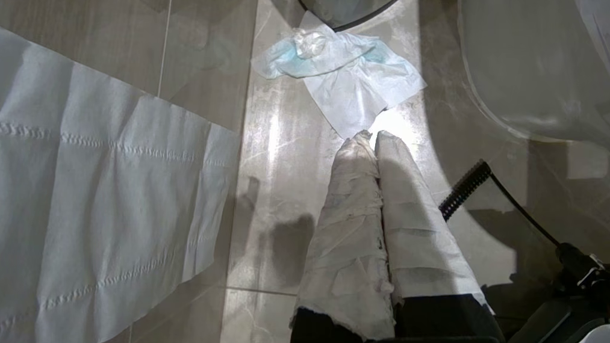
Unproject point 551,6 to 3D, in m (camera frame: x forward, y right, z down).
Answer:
(0.357, 0.243, -0.163)

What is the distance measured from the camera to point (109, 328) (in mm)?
169

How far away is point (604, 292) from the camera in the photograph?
0.42 metres

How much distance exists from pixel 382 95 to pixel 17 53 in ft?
1.87

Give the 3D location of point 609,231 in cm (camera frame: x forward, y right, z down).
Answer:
(59.7, 50.2, 9.9)

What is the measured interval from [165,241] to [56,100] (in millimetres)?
103

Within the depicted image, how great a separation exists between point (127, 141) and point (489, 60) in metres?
0.56

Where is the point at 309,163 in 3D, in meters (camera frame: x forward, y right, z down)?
(0.636, 0.009, -0.015)

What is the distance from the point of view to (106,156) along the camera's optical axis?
0.15 m

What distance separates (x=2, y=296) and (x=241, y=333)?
57.0cm

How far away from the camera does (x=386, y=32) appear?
0.65m

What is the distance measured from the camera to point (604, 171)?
60.4 centimetres

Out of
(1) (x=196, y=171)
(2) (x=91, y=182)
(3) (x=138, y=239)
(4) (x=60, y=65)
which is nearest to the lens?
(4) (x=60, y=65)

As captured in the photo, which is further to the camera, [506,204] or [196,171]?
[506,204]

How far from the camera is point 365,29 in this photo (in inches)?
25.40

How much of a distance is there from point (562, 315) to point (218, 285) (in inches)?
18.39

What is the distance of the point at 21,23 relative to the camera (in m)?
0.23

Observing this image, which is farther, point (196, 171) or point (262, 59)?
point (262, 59)

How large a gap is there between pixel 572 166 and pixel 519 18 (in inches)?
11.72

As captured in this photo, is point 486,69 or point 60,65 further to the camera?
point 486,69

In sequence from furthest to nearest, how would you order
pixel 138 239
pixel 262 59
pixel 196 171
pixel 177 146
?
pixel 262 59, pixel 196 171, pixel 177 146, pixel 138 239

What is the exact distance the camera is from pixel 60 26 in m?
0.25

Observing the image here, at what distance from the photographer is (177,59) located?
403mm
